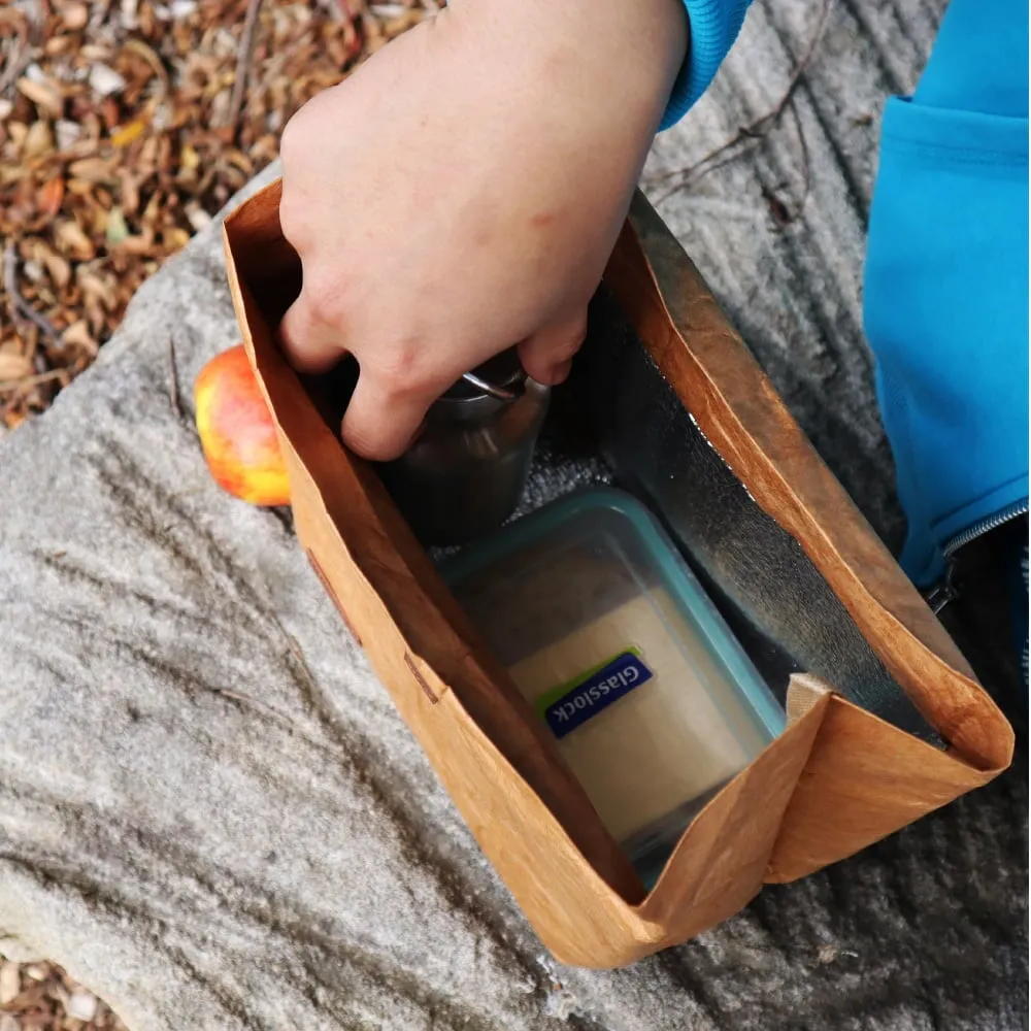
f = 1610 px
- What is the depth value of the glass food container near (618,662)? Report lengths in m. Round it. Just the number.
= 0.70
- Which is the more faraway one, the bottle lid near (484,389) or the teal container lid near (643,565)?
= teal container lid
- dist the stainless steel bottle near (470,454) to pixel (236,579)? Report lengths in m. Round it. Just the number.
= 0.15
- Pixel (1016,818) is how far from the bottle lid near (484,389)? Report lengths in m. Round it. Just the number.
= 0.34
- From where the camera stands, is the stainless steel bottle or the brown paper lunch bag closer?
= brown paper lunch bag
